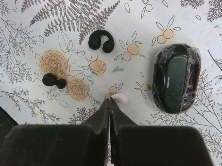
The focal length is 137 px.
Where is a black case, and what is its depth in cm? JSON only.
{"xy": [177, 83], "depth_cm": 11.9}
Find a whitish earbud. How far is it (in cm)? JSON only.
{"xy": [121, 97], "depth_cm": 15.6}
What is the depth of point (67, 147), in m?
0.032
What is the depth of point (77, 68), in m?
0.162
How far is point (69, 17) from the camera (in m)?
0.150
